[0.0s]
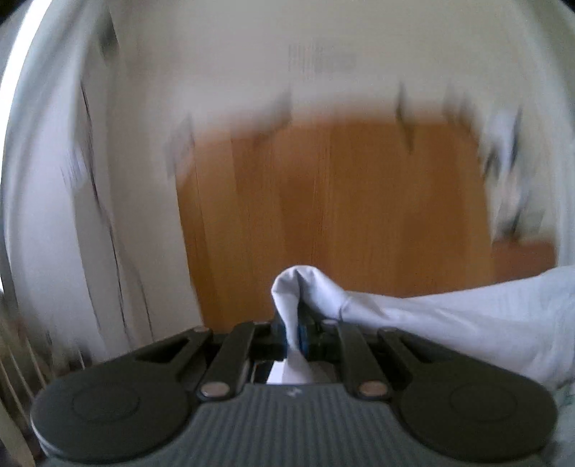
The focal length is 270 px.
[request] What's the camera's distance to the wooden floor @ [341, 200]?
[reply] 0.594 m
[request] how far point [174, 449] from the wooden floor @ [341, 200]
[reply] 0.591 m
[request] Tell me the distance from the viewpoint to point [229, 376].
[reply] 0.064 m
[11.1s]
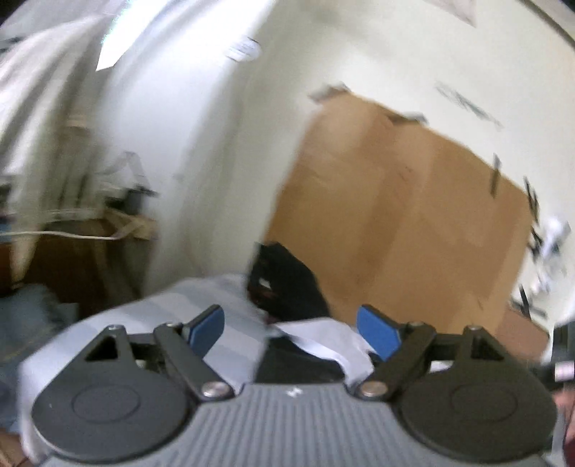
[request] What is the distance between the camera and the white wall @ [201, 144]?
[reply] 0.590 m
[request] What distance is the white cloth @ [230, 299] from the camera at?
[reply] 0.444 m
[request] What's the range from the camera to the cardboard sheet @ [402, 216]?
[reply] 0.667 m
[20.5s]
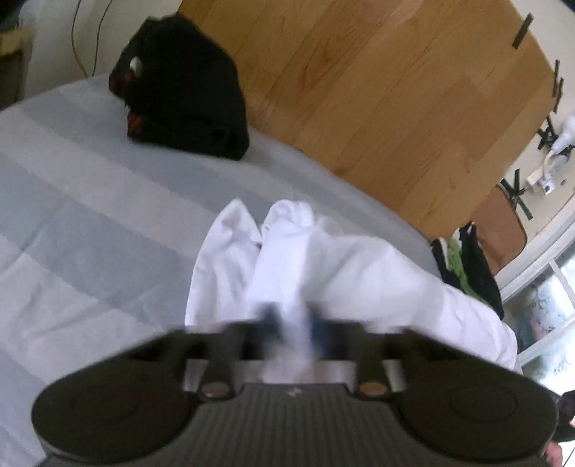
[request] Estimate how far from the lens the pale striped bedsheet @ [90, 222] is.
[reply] 0.144 m
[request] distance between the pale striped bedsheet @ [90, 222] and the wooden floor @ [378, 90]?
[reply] 0.473 m
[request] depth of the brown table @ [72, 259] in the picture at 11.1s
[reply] 0.364 m
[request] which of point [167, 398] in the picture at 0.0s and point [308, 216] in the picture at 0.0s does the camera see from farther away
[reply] point [308, 216] in the picture at 0.0s
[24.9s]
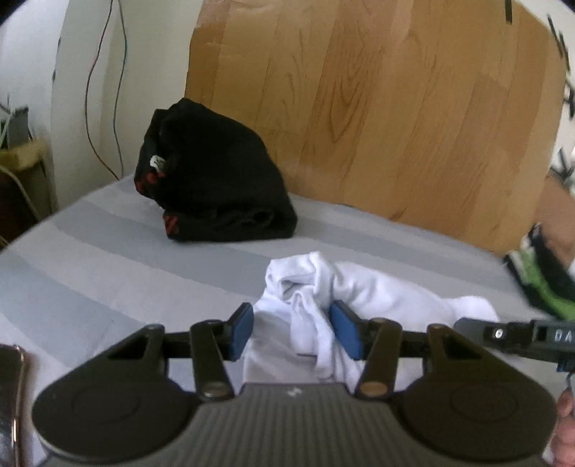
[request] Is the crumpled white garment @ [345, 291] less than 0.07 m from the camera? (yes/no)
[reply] no
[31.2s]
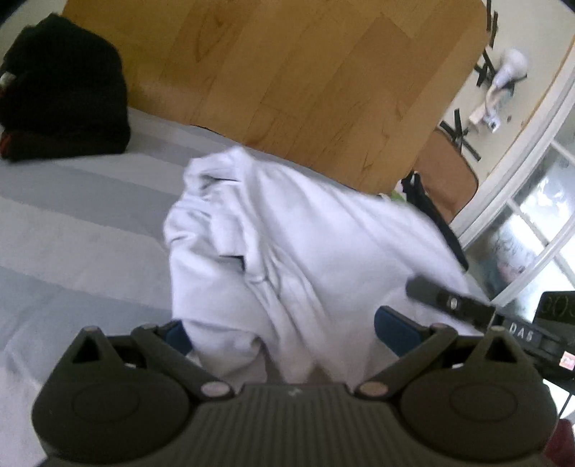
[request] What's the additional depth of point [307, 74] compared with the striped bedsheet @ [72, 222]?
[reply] 0.241 m
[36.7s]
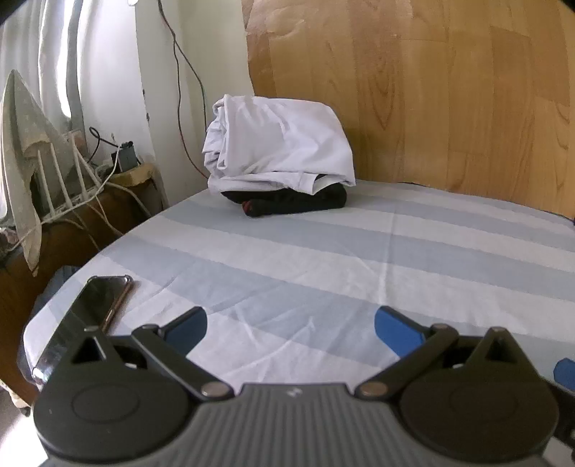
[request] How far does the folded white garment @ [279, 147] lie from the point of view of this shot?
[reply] 0.386 m
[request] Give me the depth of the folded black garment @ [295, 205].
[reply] 0.378 m
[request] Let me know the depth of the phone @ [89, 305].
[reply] 0.226 m
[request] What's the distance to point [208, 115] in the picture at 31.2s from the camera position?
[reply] 0.393 m
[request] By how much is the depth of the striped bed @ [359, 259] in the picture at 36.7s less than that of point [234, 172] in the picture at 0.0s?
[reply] 0.317 m
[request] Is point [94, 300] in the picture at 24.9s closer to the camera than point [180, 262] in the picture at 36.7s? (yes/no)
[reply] yes
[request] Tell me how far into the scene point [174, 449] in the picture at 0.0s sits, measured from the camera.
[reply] 0.036 m
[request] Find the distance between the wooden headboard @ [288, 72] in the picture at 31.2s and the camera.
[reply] 0.373 m
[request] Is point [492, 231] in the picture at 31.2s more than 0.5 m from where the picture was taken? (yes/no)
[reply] yes
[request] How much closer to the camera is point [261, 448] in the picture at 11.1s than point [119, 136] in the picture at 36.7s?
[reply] 0.533 m
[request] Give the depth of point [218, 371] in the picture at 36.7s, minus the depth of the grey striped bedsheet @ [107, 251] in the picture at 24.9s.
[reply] -0.037 m
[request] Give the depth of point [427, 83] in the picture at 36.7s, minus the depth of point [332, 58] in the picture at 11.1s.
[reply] -0.273 m
